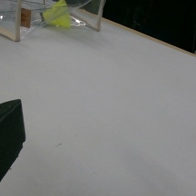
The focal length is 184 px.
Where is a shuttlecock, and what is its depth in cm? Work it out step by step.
Position in the image: (57, 14)
Edge pixels: (43, 19), (68, 11)
Size in the image = √((68 - 43)² + (19 - 11)²) = 26 px
Actual size ≈ 5.9 cm
Distance from the camera = focal length × actual size / size in the image = 184 × 5.9 / 26 = 41.8 cm
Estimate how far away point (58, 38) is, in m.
0.384
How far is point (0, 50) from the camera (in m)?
0.302
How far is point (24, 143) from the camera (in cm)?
16.6
